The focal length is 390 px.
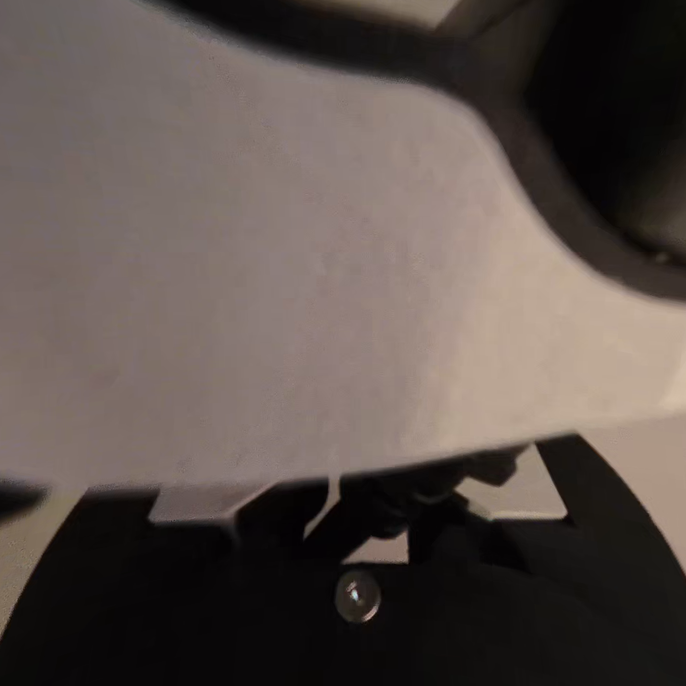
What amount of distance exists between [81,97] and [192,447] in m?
0.016

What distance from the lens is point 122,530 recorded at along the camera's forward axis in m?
0.065

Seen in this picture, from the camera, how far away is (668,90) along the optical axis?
0.017 m

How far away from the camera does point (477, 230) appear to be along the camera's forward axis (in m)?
0.019

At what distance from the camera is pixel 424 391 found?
22 millimetres

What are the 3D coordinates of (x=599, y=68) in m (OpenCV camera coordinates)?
(0.014, -0.015, 0.020)

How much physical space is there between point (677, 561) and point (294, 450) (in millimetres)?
68

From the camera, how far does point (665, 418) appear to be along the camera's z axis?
217 millimetres

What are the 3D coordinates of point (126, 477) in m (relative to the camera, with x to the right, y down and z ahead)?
(-0.011, 0.007, 0.021)

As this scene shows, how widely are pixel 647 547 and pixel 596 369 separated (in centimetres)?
5.4

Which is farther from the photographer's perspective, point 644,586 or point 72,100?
point 644,586

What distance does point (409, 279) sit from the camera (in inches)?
0.75

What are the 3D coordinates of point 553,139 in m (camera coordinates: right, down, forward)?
(0.014, -0.013, 0.023)

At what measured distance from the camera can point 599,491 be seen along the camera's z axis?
66mm

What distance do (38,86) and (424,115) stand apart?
15 mm

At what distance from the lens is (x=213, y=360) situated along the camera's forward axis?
0.019 meters

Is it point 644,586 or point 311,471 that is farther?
point 644,586

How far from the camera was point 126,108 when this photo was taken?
0.051 ft
